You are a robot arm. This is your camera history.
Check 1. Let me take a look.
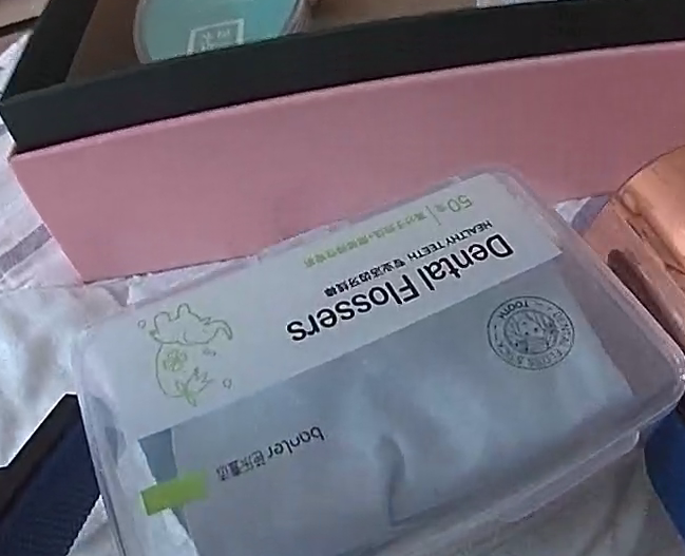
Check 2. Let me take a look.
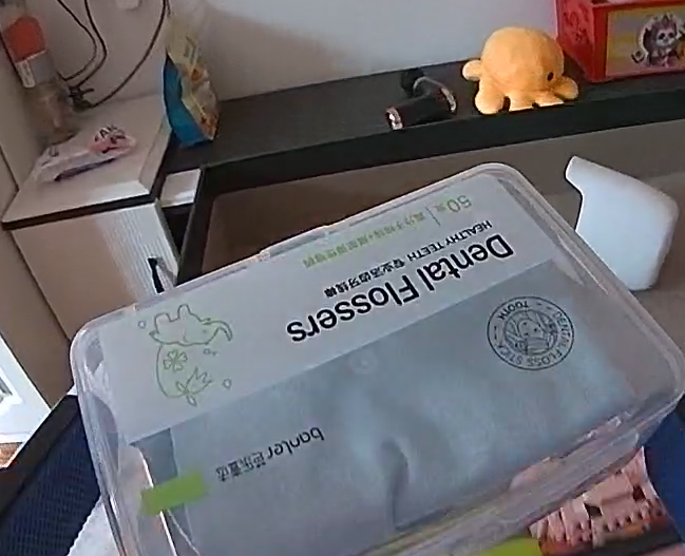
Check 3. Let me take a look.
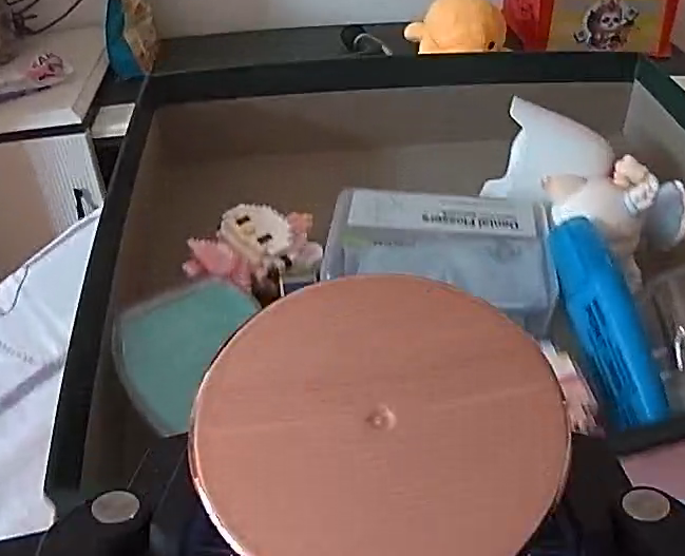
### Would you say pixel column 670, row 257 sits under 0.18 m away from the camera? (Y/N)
N.

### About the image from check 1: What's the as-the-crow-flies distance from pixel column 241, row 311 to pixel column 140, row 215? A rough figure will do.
Around 0.06 m.

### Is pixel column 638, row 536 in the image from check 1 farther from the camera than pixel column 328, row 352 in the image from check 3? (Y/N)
Y.

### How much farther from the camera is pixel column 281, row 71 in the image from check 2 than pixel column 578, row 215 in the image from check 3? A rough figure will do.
1.07 m.

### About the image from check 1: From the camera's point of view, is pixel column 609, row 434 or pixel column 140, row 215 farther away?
Pixel column 140, row 215.

